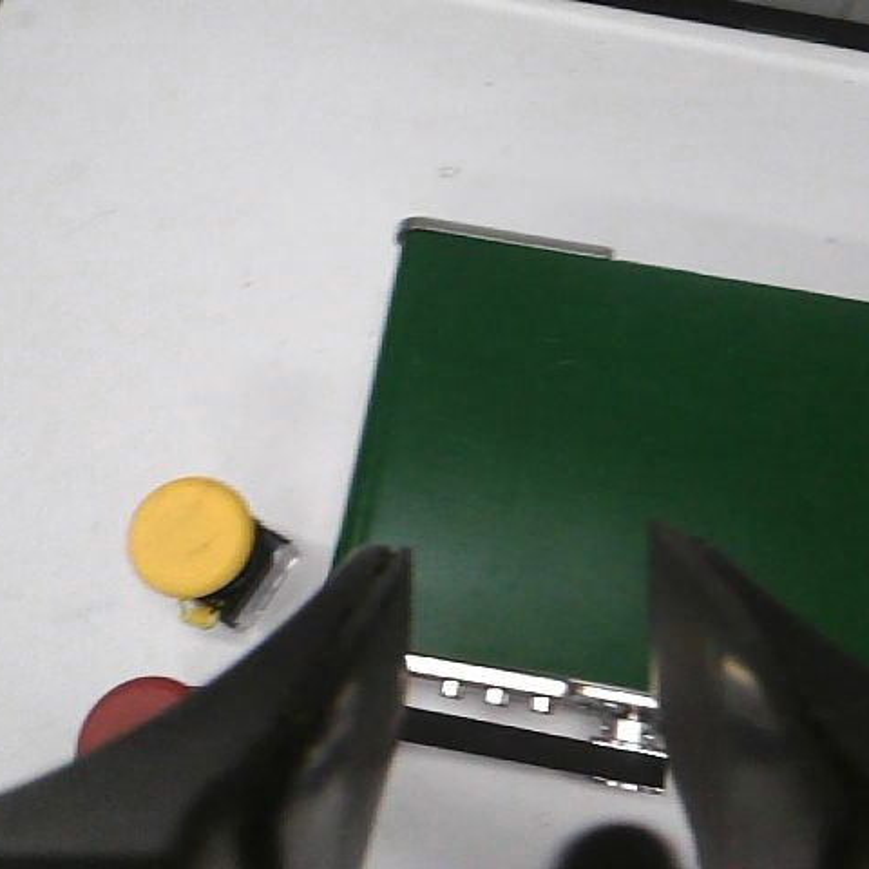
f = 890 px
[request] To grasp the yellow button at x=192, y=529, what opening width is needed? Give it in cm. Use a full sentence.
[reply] The true width of the yellow button at x=192, y=529 is 3.8cm.
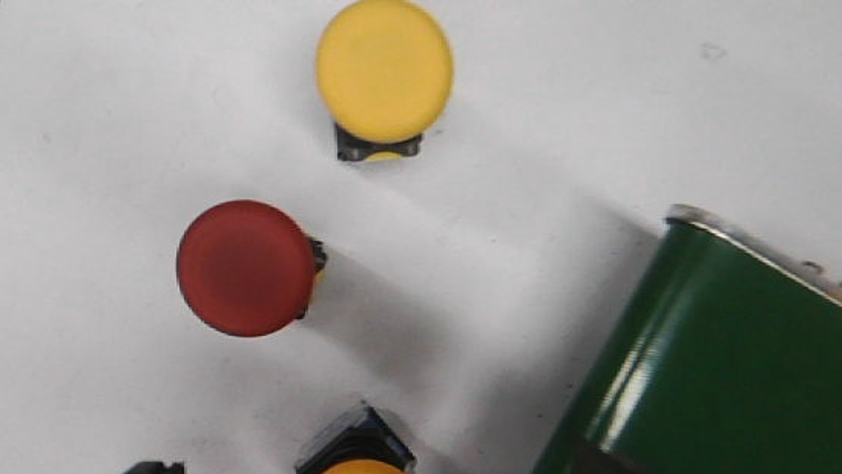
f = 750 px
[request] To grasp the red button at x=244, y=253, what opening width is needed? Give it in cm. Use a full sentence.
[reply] The true width of the red button at x=244, y=253 is 3.8cm.
